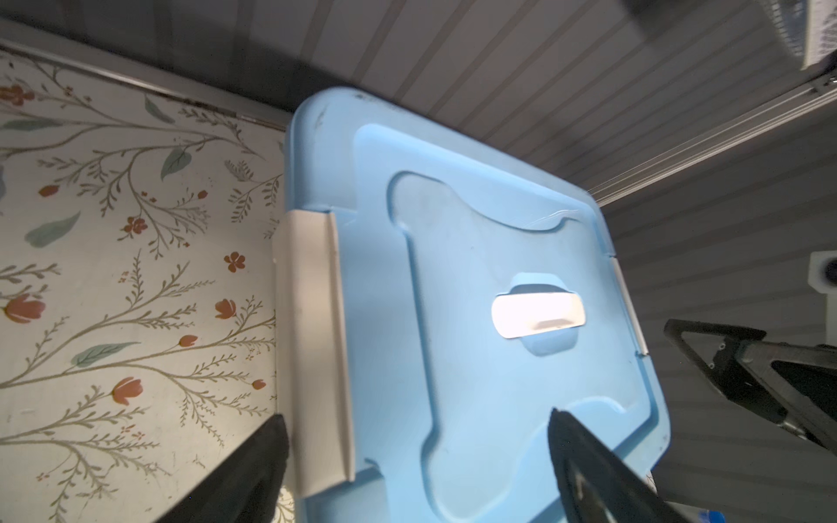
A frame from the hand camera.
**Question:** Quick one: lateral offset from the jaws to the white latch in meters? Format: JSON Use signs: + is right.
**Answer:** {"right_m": -0.037}

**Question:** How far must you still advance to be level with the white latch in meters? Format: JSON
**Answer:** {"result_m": 0.022}

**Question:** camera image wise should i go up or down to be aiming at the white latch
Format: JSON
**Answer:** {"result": "up"}

